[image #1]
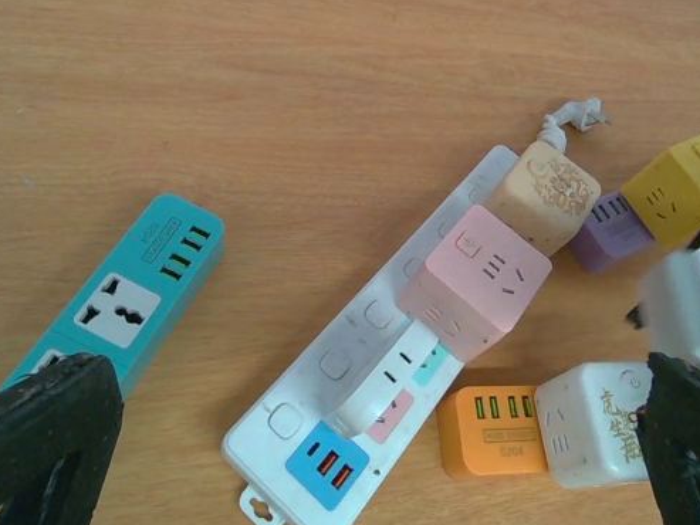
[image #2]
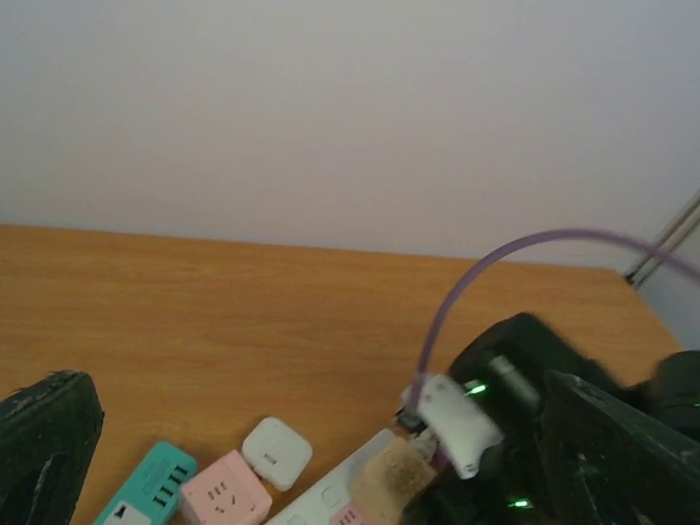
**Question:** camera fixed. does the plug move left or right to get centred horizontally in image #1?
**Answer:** left

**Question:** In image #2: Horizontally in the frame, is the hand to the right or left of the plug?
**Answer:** right

